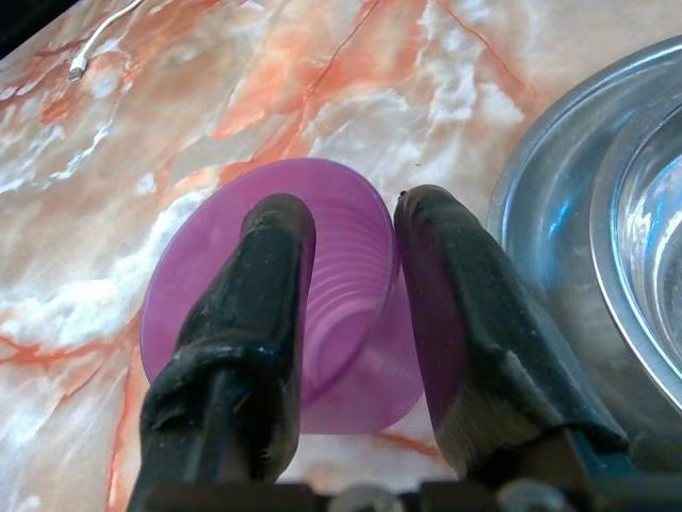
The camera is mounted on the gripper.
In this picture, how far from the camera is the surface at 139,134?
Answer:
approx. 34.5 cm
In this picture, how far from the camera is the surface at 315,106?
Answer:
approx. 28.7 cm
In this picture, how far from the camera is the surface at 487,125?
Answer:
approx. 22.8 cm
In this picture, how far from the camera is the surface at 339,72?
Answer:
approx. 30.0 cm
